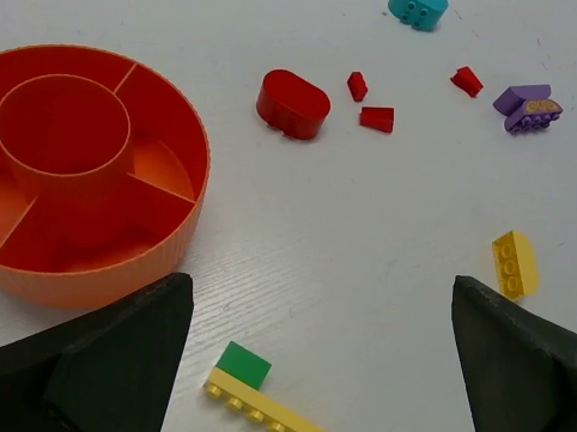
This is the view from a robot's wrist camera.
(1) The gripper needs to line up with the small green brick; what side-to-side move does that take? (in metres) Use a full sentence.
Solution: The lateral shift required before the jaws line up with the small green brick is 0.059 meters left.
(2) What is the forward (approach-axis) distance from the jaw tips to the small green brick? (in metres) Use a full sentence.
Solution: The small green brick lies ahead of the gripper tips, along the gripper axis, by 0.046 meters.
